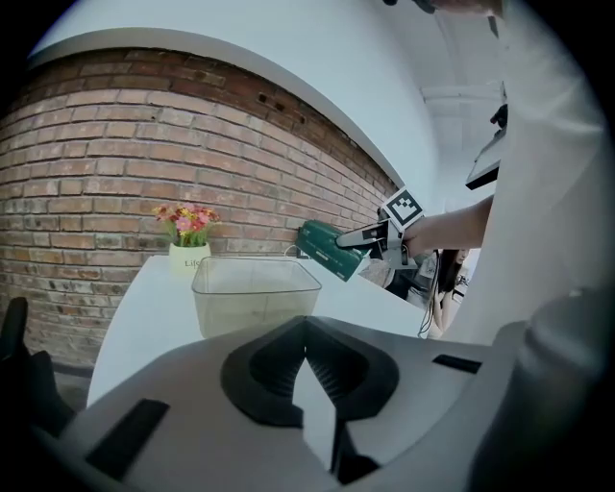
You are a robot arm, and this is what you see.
From this vantage point, how far off is the packet @ (330, 250)?

around 32 centimeters

Which one's nearer, the spot at pixel (283, 181) or the spot at pixel (395, 245)?

the spot at pixel (395, 245)

Determine whether the spot at pixel (344, 128) or the spot at pixel (197, 225) is closer to the camera.

the spot at pixel (197, 225)

51 centimeters — is the spot at pixel (397, 255) closer than that to the camera? Write 1 for yes and 0 for no.

1

Depth estimate for the spot at pixel (220, 323), please.

around 19 centimeters

What's the distance between the packet @ (330, 250) and the spot at pixel (344, 128)?

around 66 centimeters

how far away is the spot at pixel (201, 240) from the camera in this shot

around 35 centimeters

